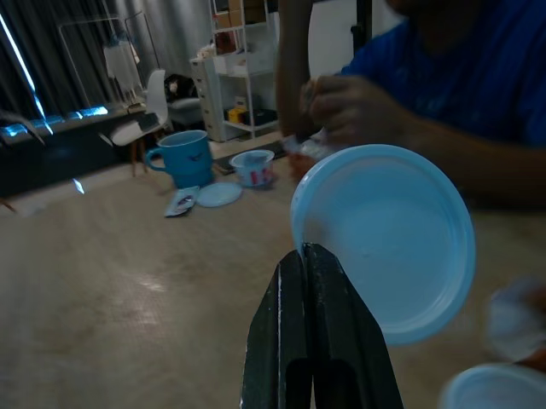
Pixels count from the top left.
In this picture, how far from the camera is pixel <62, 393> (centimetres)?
Approximately 25 cm.
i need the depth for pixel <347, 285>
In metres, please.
Approximately 0.08 m.
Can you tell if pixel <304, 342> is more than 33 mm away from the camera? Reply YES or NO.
YES.
